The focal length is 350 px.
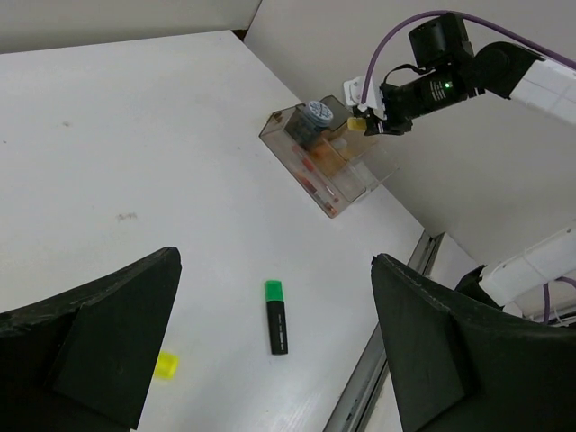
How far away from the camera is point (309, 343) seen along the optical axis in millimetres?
517

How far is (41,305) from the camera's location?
0.09 meters

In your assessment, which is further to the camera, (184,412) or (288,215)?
(288,215)

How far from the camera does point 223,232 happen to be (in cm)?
54.4

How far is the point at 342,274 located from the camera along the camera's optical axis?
2.066 feet

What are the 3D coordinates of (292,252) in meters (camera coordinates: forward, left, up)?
(0.594, -0.007, -0.056)

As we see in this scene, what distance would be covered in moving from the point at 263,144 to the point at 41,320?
2.163 feet

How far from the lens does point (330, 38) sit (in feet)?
2.70

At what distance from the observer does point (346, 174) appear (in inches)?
28.19

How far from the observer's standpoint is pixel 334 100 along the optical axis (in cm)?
84.0

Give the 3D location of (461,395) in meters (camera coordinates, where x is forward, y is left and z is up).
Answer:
(0.072, -0.036, -0.036)

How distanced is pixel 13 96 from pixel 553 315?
1122mm

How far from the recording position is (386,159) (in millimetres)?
828

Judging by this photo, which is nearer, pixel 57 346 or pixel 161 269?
pixel 57 346

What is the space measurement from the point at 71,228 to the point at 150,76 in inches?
13.64

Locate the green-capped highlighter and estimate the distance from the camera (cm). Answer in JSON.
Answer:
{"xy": [277, 317], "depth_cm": 49.5}

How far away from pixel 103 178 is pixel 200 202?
0.14 meters

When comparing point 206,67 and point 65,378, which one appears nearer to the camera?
point 65,378
